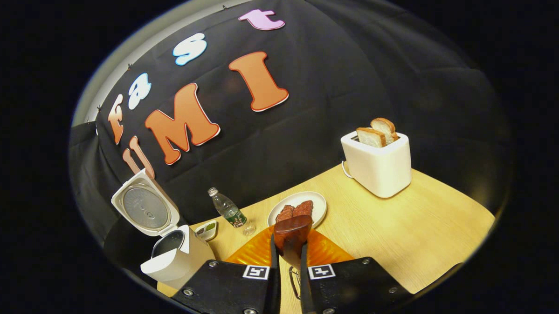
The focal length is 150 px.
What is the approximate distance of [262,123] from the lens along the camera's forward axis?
0.605 m

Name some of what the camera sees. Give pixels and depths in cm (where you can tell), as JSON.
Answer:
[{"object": "cooker", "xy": [174, 263]}, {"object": "white toaster", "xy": [376, 163], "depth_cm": 28.5}, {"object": "little dish", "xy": [206, 230], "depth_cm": 56.5}, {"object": "small bottle", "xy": [230, 212], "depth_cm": 41.8}, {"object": "wooden table", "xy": [407, 230]}]

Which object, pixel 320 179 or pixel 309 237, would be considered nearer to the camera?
pixel 309 237

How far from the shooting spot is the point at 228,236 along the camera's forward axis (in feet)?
1.580

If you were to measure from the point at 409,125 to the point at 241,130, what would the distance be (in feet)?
2.604

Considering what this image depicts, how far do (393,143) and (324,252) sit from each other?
0.308 meters

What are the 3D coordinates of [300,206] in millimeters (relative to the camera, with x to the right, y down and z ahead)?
(68, 185, 464)

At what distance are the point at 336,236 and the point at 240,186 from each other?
1.655 ft

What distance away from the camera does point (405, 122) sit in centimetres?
51.4

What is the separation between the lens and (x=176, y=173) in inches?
24.90

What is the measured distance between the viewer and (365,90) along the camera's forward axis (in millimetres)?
570

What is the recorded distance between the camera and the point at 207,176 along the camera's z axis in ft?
2.129

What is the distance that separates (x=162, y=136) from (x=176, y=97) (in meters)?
0.219

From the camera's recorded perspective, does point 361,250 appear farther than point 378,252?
Yes

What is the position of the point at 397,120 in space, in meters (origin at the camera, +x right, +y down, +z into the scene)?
(0.592, -0.217, 0.556)

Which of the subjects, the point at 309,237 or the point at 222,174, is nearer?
the point at 309,237

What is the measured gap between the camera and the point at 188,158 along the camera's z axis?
613mm

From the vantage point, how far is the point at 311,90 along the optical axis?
1.879ft
